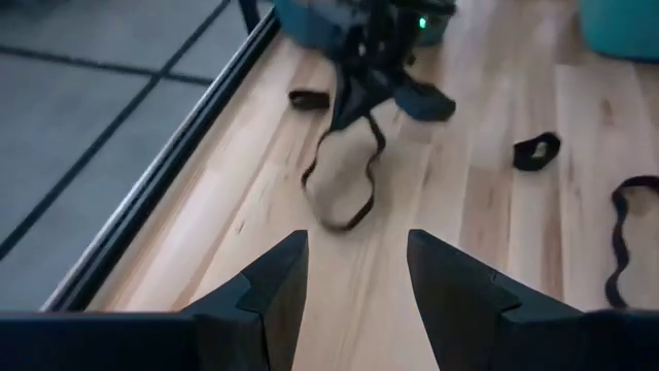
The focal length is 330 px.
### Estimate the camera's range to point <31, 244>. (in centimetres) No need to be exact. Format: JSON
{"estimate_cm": 143}

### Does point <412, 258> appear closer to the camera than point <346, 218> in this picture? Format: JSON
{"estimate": true}

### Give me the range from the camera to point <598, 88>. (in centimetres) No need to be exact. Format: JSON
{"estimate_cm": 40}

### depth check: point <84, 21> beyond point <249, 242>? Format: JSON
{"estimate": true}

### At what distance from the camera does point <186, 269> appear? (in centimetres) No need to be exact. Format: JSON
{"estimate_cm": 32}

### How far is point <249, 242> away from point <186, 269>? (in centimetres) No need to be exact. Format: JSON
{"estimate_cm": 6}

